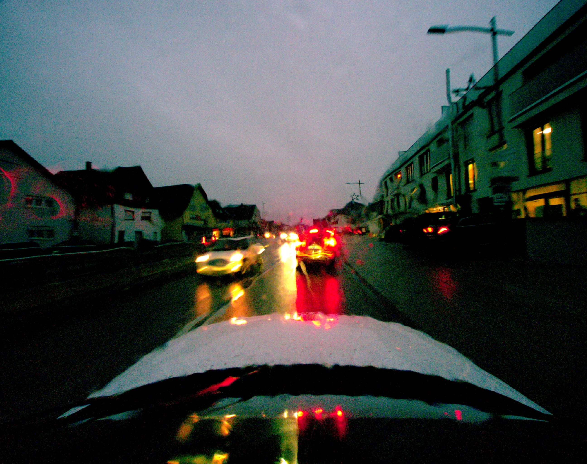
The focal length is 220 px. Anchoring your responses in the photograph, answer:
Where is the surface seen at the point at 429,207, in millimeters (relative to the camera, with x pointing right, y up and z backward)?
(13344, 2293, -22302)

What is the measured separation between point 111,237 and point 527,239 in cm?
3940

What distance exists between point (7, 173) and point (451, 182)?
3797cm

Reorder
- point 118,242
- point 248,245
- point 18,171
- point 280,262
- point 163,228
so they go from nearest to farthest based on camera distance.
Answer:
point 248,245 < point 280,262 < point 18,171 < point 118,242 < point 163,228

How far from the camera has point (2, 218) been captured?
18141mm

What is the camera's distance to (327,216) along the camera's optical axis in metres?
9.08

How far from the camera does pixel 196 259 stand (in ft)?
36.6

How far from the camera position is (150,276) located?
25.4 ft

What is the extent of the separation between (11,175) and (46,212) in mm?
3849

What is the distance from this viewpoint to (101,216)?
29.6 metres

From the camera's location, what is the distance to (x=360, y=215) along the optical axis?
3247cm

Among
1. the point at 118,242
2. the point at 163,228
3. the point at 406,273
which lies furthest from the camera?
the point at 163,228

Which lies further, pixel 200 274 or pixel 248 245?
pixel 248 245

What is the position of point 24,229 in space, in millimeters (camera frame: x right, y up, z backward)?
(-24248, 66, -19521)

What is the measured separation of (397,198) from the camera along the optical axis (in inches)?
1245

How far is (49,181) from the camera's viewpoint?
2157 cm

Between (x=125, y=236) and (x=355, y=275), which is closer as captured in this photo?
(x=355, y=275)

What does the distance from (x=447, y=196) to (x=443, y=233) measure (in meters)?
12.5

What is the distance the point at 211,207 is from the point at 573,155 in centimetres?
5299

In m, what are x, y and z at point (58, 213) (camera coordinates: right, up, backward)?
(-24.29, 1.67, -22.28)

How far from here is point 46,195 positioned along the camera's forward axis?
21.2 meters

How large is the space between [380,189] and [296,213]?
122ft
